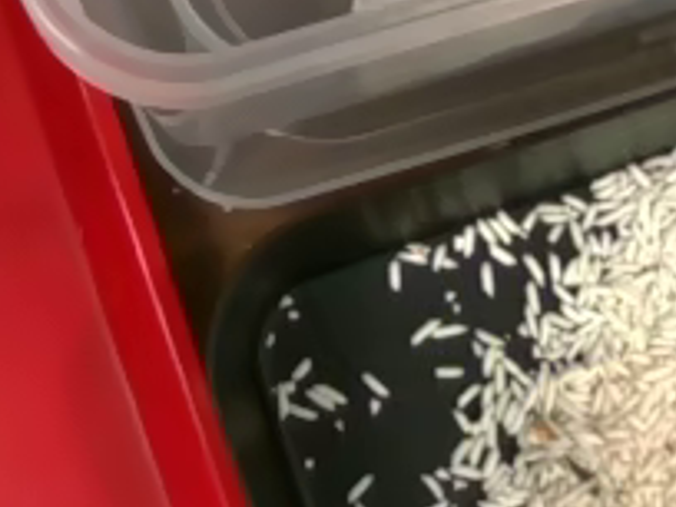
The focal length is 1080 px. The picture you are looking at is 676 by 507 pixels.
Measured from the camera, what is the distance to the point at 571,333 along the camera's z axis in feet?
0.734

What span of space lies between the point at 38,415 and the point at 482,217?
0.324 feet

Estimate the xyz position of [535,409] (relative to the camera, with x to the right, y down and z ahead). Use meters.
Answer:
(0.040, 0.031, 0.222)

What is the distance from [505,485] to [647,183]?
69 millimetres

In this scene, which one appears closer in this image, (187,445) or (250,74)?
(250,74)

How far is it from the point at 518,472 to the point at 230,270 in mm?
71

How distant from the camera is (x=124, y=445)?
8.46 inches

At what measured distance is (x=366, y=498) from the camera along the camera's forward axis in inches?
8.58

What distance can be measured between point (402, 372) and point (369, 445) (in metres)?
0.016

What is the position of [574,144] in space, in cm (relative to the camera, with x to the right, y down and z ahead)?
(4.9, -2.3, 22.5)

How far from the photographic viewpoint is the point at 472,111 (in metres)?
0.217

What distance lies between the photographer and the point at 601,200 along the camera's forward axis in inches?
8.93

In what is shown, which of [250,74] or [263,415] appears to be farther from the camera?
[263,415]

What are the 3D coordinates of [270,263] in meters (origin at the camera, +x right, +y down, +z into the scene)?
(-0.014, 0.002, 0.215)

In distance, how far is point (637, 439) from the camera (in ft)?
0.727

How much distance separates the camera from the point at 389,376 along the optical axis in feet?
0.723

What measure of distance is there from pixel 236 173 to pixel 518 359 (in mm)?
69

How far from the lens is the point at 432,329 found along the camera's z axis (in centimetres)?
22.2

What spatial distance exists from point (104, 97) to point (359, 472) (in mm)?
90

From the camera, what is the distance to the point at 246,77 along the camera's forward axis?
122mm
